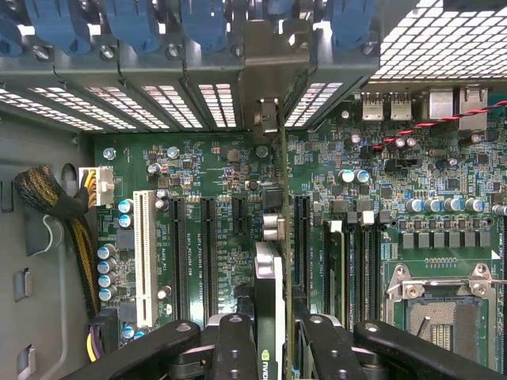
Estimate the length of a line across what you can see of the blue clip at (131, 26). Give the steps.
Actual size ≈ 1.3 cm
Opposite edges: (110, 28), (157, 24)
Apparent size = √((157 - 110)² + (28 - 24)²) = 47 px
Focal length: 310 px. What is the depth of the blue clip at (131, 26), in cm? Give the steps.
Distance from the camera = focal length · actual size / apparent size = 310 · 1.3 / 47 = 8.6 cm
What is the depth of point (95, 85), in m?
0.11
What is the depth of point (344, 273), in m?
0.20
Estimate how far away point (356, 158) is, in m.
0.21
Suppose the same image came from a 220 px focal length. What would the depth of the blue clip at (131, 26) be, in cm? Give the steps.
Distance from the camera = focal length · actual size / apparent size = 220 · 1.3 / 47 = 6.1 cm
